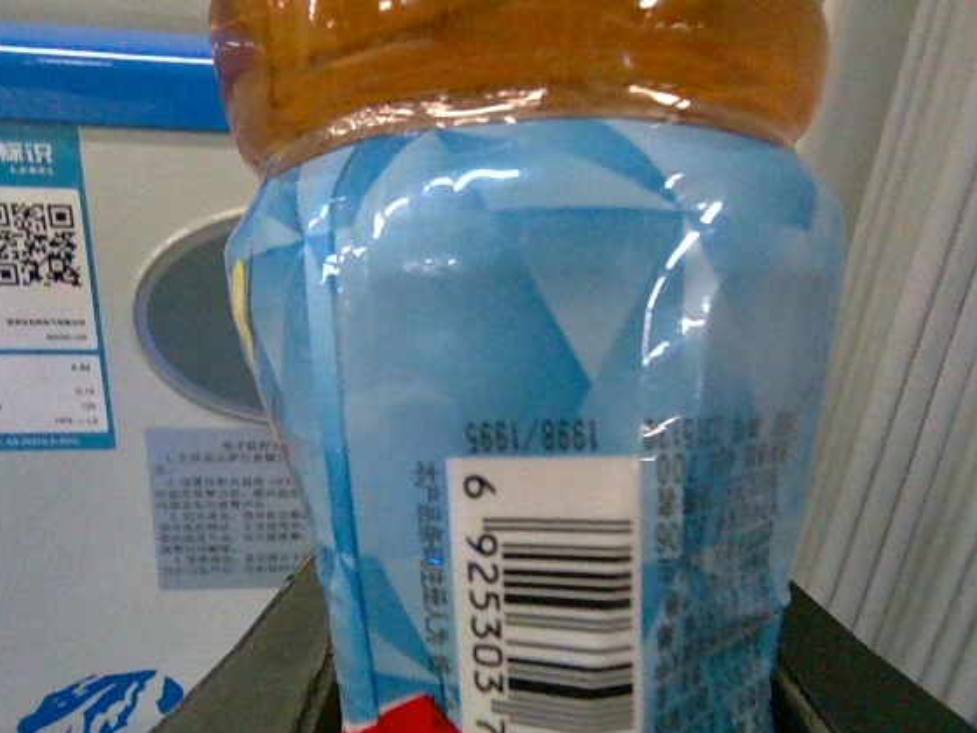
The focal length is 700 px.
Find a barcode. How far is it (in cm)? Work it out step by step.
Location: (550, 632)
Opposite edges: (457, 607), (638, 605)
Size in pixels = sqrt((638 - 457)**2 + (607 - 605)**2) = 181 px
True size ~ 1.6 cm
Depth = focal length * true size / size in pixels = 700 * 1.6 / 181 = 6.2 cm
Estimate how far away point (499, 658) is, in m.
0.062
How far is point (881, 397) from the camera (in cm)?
58.8
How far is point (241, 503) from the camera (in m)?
0.277
